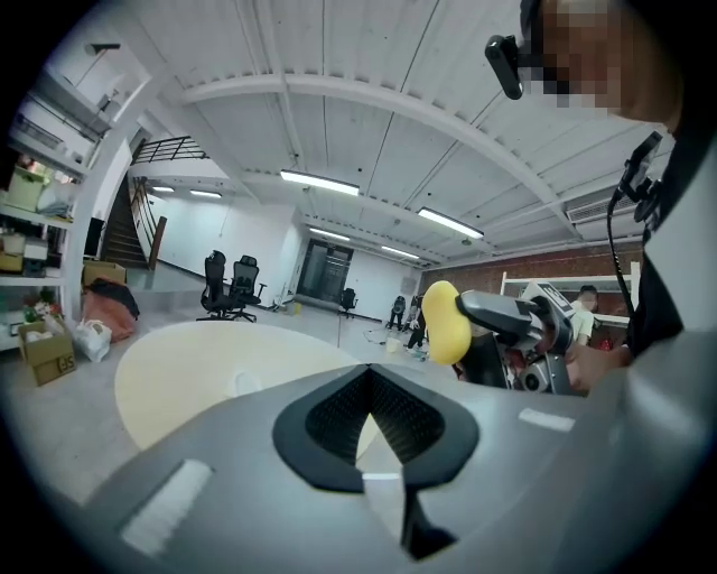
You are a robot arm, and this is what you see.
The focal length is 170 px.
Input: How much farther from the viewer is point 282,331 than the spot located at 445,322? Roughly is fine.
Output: Just about 3 ft.
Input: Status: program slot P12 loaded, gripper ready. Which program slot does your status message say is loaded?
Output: P12
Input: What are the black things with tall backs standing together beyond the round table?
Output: Office chairs
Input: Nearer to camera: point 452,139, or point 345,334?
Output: Point 452,139 is closer.
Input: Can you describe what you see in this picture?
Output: A wide fisheye view of a bright indoor workspace shows a round pale table, black office chairs, cluttered shelves, a staircase, a few people, and a nearby person with a gripper device holding a yellow object.
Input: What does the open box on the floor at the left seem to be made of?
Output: It seems to be made of cardboard.
